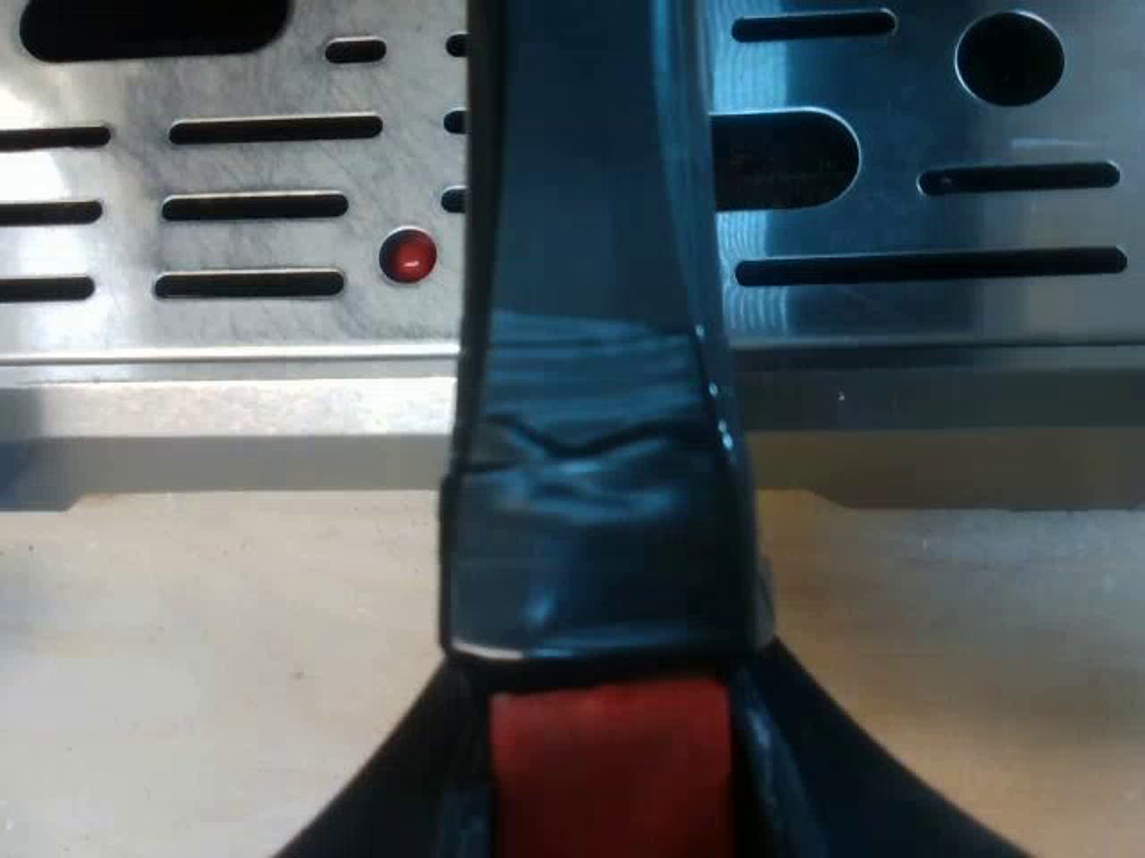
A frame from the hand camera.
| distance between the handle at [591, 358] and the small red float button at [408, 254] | 124 mm |
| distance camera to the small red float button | 206 mm |
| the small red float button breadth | 11 mm |
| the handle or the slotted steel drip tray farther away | The slotted steel drip tray |
